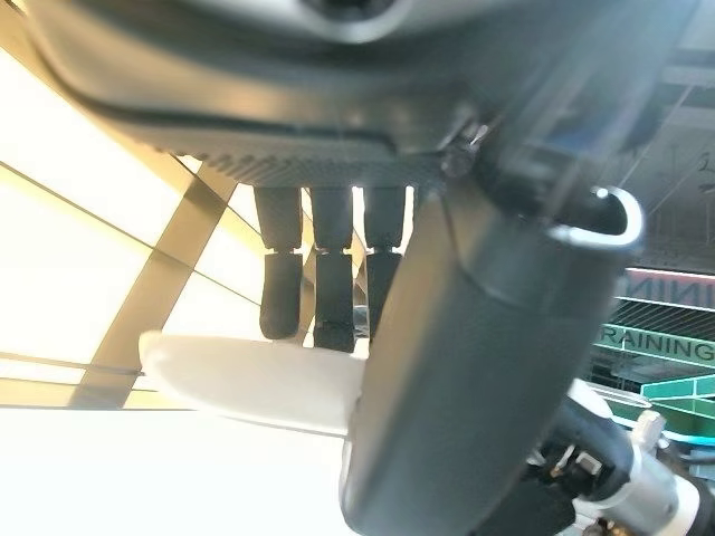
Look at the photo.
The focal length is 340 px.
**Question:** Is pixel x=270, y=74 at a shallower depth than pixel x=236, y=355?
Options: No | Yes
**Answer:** Yes

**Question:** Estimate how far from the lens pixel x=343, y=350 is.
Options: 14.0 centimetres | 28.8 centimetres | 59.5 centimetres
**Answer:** 14.0 centimetres

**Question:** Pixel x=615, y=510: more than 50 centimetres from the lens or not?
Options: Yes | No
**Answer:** No

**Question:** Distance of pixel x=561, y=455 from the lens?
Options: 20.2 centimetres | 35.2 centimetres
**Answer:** 20.2 centimetres

